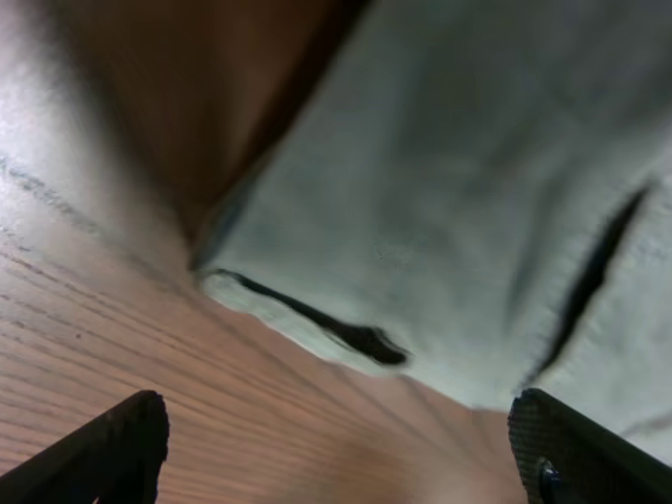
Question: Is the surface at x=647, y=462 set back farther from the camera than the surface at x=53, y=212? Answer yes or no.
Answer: no

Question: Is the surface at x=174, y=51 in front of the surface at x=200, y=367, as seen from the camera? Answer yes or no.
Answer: yes

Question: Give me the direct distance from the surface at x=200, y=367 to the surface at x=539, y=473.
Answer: It's about 3.8 inches.

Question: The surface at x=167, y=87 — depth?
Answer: The camera is 3.3 inches from the surface at x=167, y=87.

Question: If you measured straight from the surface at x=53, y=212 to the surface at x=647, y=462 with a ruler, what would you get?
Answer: Close to 4.4 inches.

